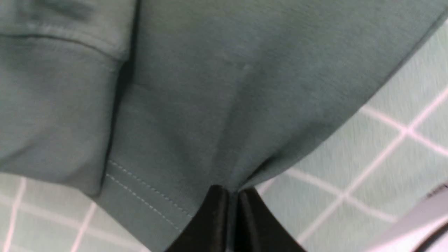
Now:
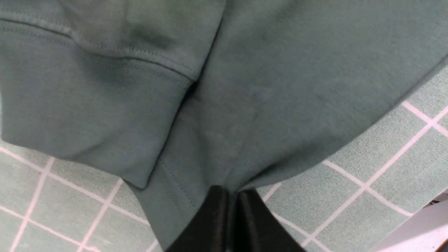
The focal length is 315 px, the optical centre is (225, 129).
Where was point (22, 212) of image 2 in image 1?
[3, 242]
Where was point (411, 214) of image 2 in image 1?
[394, 218]
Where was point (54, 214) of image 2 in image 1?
[33, 242]
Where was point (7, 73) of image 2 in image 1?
out of view
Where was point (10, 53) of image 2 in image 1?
out of view
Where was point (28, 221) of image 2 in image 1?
out of view
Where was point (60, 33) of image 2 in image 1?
out of view
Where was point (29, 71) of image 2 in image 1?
out of view
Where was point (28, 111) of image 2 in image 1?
out of view
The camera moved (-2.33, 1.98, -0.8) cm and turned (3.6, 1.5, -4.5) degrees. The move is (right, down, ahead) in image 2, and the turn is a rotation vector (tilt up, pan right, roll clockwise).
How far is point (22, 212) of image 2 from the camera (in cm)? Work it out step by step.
Match in image 1: (3, 242)
Lens distortion: small
With the camera's turn undone = (3, 242) rotated by (-3.6, -1.5, 4.5) degrees = (-24, 248)
Shift in x = -24 - 22 = -46 px
Pixels from centre = -24 - 225 = -249 px
Depth = (focal length * move right - pixels from centre * move ahead) / shift = (315 * (-2.33) - (-249) * (-0.8)) / (-46) = (-733.95 - 199.2) / (-46) = -933.15 / (-46) = 20.3 cm
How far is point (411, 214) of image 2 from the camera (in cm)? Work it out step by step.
Match in image 1: (394, 218)
Lens distortion: small
With the camera's turn undone = (394, 218) rotated by (-3.6, -1.5, 4.5) degrees = (379, 251)
Shift in y = 251 - 214 = 37 px
Pixels from centre = 251 - 129 = 122 px
Depth = (focal length * move down - pixels from centre * move ahead) / shift = (315 * 1.98 - 122 * (-0.8)) / 37 = (623.7 - (-97.6)) / 37 = 721.3 / 37 = 19.5 cm
